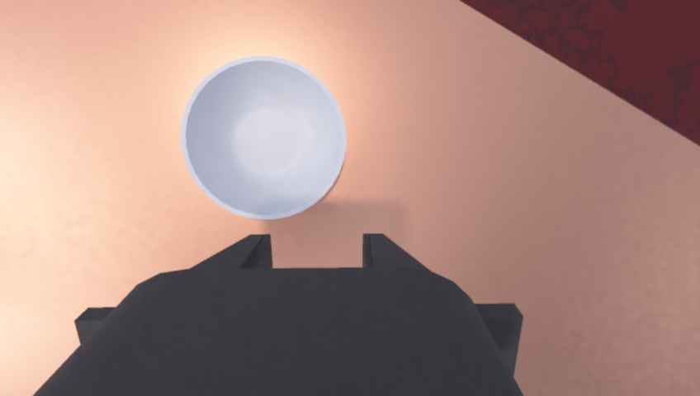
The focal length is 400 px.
From fingertips to the spot at (485,104), what's the distance?
(1) 56 cm
(2) 35 cm
(3) 22 cm
(4) 90 cm
(3)
By how much should the gripper move forward to bring its tips level with the spot at (2,72)?
(1) 27 cm
(2) 39 cm
(3) 19 cm
(4) 14 cm
(4)
Sideways, where's the spot at (580,364) compared to the fingertips?
(1) 21 cm to the right
(2) 21 cm to the left
(1)
Could you work out how far sideways the hand needs to shift to line up with the bowl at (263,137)?
(1) 5 cm to the left
(2) 5 cm to the right
(1)
Need the left-right offset of the spot at (2,72) wrt the fingertips.
(1) 21 cm to the right
(2) 21 cm to the left
(2)
